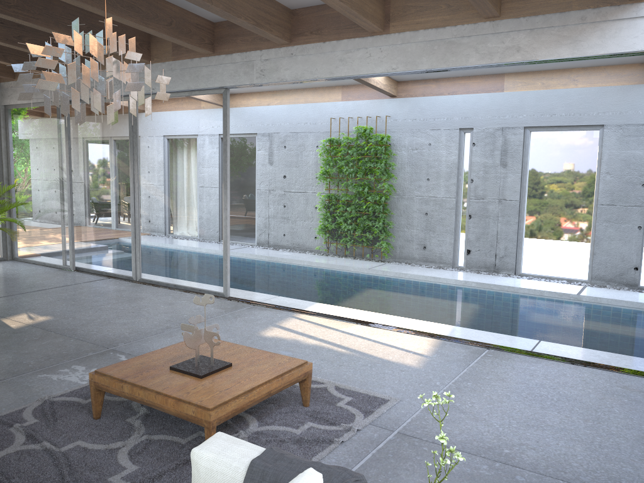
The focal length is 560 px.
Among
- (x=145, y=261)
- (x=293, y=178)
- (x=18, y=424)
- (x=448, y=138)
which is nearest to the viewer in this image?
(x=18, y=424)

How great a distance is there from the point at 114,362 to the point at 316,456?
239 centimetres

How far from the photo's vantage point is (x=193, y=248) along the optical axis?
7727 mm

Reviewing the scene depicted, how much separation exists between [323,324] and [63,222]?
5.29 m

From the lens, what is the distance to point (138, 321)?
6228mm

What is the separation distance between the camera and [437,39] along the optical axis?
5.44 meters

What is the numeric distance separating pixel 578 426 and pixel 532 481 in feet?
3.02

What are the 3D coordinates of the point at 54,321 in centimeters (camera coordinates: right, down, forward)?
(-297, 88, 619)

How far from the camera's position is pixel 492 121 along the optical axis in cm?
942

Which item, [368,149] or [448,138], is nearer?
[448,138]

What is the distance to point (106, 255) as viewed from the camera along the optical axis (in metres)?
8.77

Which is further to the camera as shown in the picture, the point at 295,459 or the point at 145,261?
the point at 145,261

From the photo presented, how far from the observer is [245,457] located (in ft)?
7.66

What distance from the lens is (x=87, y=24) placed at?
6.75 m

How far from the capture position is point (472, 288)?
28.4 ft

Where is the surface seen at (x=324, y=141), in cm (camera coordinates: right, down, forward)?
(6, -195, 1090)

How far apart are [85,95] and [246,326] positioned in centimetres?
380

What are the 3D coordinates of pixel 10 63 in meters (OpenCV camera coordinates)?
(-4.60, -2.63, 8.22)

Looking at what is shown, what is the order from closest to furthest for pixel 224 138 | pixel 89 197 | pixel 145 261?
pixel 224 138 → pixel 145 261 → pixel 89 197

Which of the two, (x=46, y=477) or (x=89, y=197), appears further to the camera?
(x=89, y=197)

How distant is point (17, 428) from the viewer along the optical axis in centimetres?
361

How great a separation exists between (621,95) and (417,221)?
12.5 feet

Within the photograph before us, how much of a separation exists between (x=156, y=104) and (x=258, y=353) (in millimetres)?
4968
